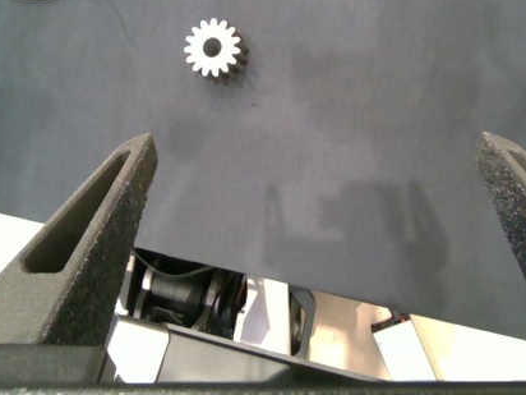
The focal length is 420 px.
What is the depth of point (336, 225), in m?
0.305
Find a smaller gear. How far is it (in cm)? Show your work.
Position in the image: (216, 49)
Edge pixels: (192, 28), (237, 72)
Span in pixels = sqrt((237 - 192)^2 + (72 - 28)^2) = 63 px
Actual span: about 4.4 cm
Depth = focal length * actual span / span in pixels = 420 * 4.4 / 63 = 29.3 cm
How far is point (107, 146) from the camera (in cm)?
33.9
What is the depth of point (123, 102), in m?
0.338
